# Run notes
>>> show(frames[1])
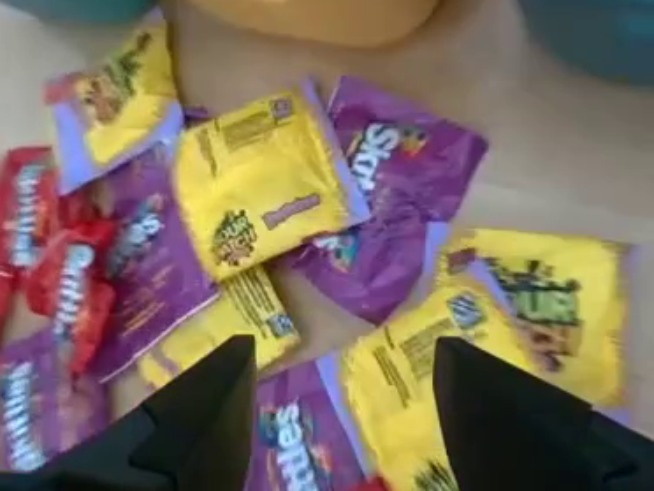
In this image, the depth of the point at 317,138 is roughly 0.24 m.
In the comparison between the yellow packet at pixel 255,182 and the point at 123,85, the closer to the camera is the yellow packet at pixel 255,182.
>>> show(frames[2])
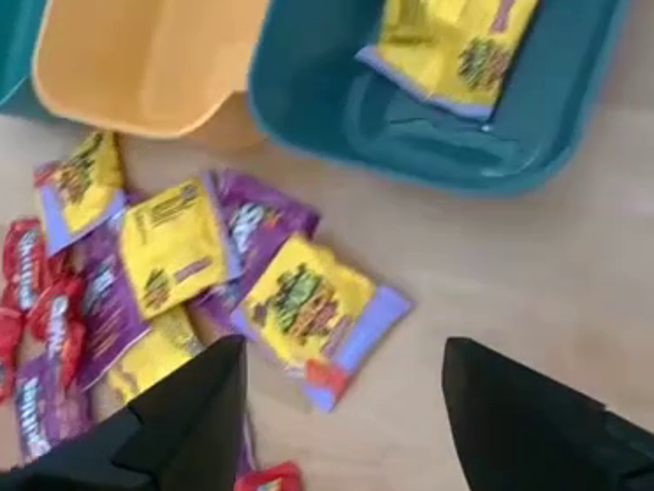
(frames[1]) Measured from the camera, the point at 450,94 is 0.24 m away.
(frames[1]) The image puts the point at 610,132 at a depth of 0.22 m.
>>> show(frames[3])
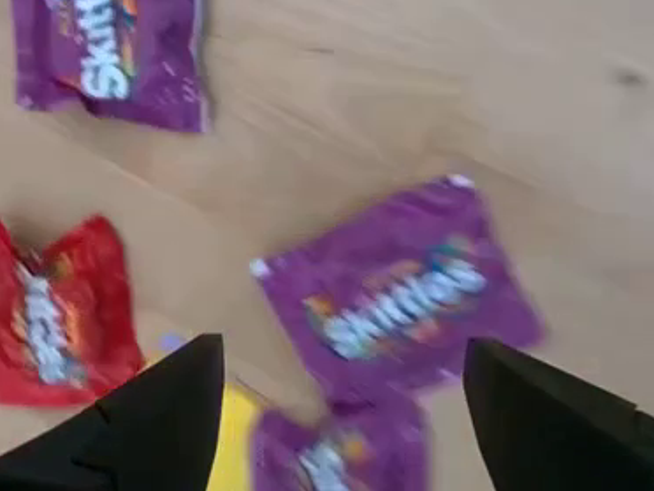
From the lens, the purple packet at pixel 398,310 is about 0.20 m away.
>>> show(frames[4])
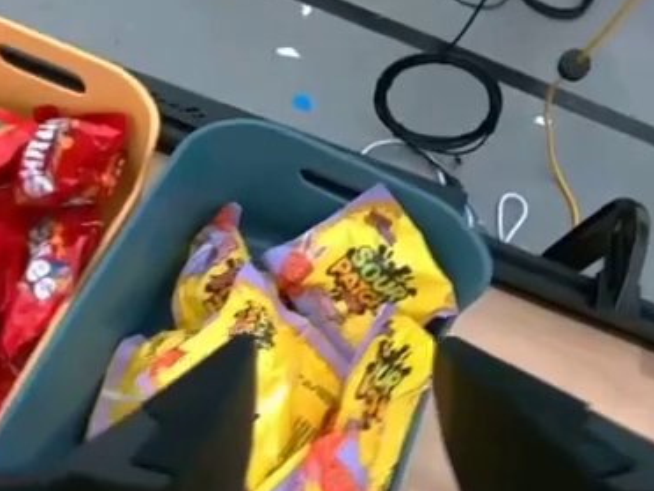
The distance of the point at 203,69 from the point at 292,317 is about 1.33 m.
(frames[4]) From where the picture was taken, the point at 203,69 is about 1.46 m away.
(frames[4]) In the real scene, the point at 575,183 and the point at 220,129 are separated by 1.50 m, point to point.
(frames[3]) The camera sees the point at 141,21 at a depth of 0.18 m.
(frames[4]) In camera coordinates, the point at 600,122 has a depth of 1.69 m.
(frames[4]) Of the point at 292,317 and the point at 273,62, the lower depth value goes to the point at 292,317.
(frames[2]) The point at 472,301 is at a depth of 0.29 m.
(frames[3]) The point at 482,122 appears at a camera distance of 0.19 m.
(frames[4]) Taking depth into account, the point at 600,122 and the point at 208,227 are 1.69 m apart.
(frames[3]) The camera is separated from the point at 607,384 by 0.21 m.
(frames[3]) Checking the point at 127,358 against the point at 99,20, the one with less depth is the point at 99,20.
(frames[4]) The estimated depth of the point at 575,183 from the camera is 1.56 m.
